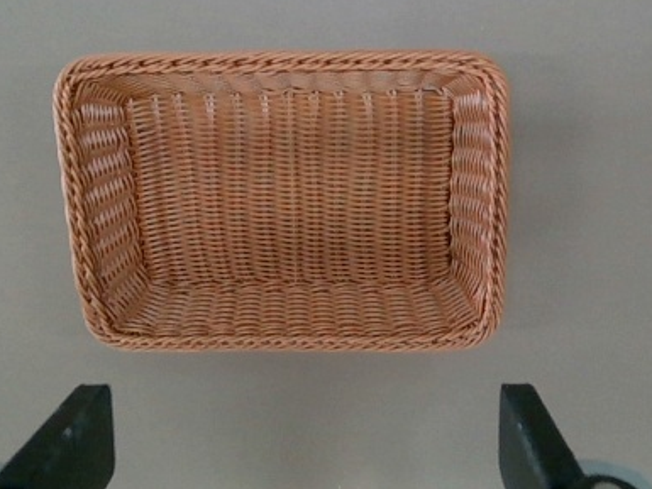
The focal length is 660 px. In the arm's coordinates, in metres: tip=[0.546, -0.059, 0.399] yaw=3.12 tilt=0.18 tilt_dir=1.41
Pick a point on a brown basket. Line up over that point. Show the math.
Brown basket: at (266, 202)
Where the gripper would land: (347, 102)
Gap right in the image ≈ -0.071 m
Gap up in the image ≈ -0.086 m
Image right, in the arm's axes = (cos(yaw), sin(yaw)) = (cos(3.12), sin(3.12)) = (-1.000, 0.022)
Image up, in the arm's axes = (-sin(yaw), cos(yaw)) = (-0.022, -1.000)
Move = gap right × image right + gap up × image up = -0.071 × (-1.000, 0.022) + (-0.086) × (-0.022, -1.000) = (0.073, 0.084) m
New position = tip + move = (0.546, -0.059) + (0.073, 0.084) = (0.619, 0.025) m
Length of the move = √(0.073² + 0.084²) = 0.111 m
Lined up already (within 0.02 m)? 0.111 ≥ 0.02, so no
